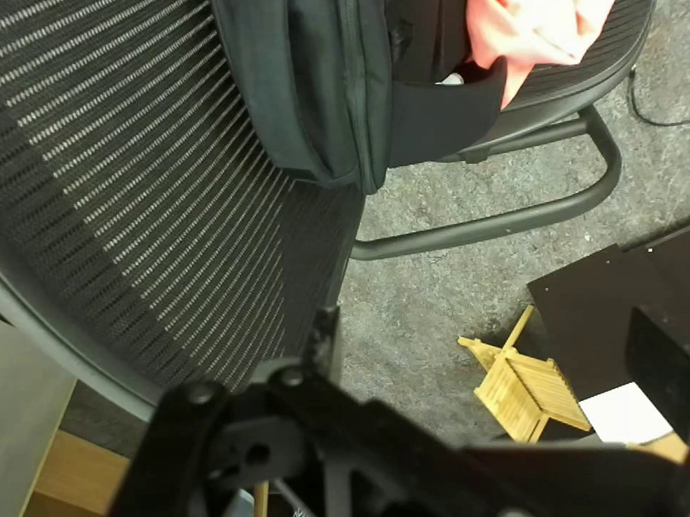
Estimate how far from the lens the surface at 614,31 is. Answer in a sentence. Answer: I'd say 0.72 m.
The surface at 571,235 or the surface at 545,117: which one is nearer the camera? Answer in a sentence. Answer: That's the surface at 545,117.
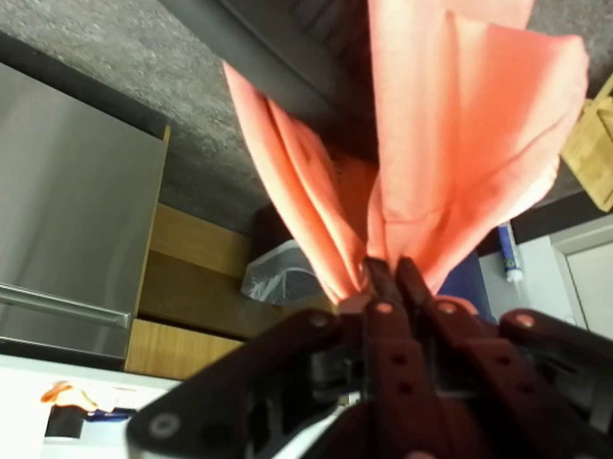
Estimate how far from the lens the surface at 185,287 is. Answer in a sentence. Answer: I'd say 2.05 m.
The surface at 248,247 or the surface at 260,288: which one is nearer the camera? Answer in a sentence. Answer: That's the surface at 260,288.
